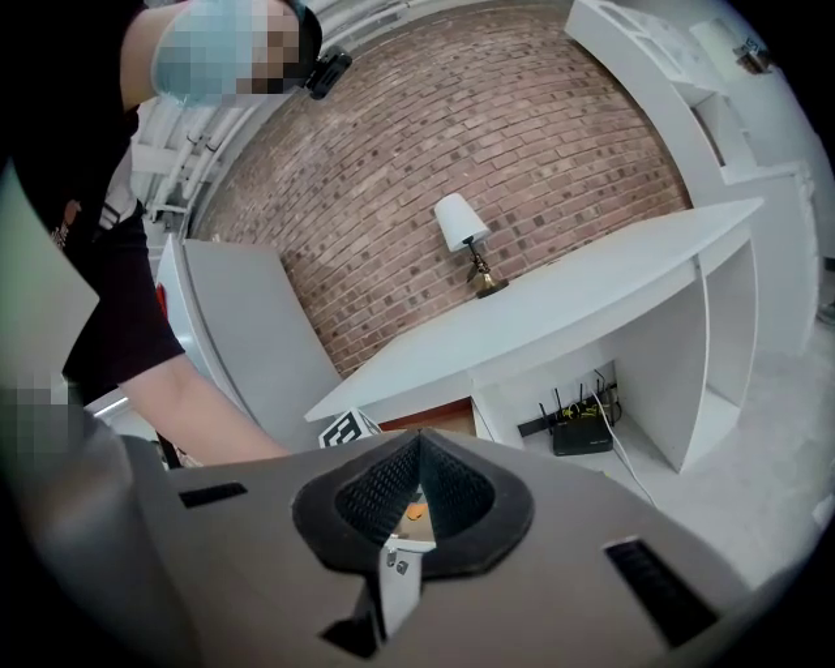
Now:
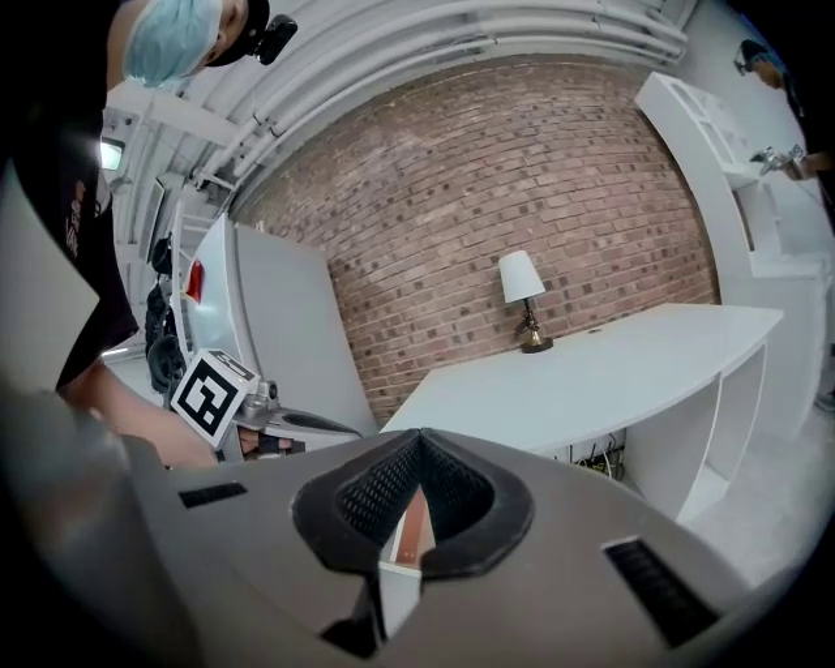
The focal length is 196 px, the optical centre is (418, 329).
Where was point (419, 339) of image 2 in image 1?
[378, 309]
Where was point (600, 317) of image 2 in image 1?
[560, 249]
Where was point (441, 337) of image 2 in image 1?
[398, 302]
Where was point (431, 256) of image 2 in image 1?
[371, 224]
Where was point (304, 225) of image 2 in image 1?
[255, 226]
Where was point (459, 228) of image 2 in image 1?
[394, 190]
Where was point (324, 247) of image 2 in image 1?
[275, 242]
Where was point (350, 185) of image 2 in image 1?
[287, 177]
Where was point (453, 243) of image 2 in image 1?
[390, 205]
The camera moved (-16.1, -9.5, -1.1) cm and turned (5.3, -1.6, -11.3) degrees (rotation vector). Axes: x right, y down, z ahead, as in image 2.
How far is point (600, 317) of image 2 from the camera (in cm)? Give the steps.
Match in image 1: (560, 249)
Lens distortion: too large to triangulate
Estimated depth ≈ 70.8 cm
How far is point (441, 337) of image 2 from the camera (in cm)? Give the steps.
Match in image 1: (398, 302)
Lens distortion: small
Without the rotation = (398, 302) rotated by (-5.3, 1.6, 11.3) degrees = (407, 317)
Parallax in x = 407 − 441 = -34 px
Pixels from centre = 407 − 418 = -11 px
Depth = (focal length × move right − pixels from centre × move ahead) ÷ parallax = (196 × (-16.1) − (-11) × (-1.1)) ÷ (-34) = (-3155.6 − 12.1) ÷ (-34) = -3167.7 ÷ (-34) = 93.2 cm
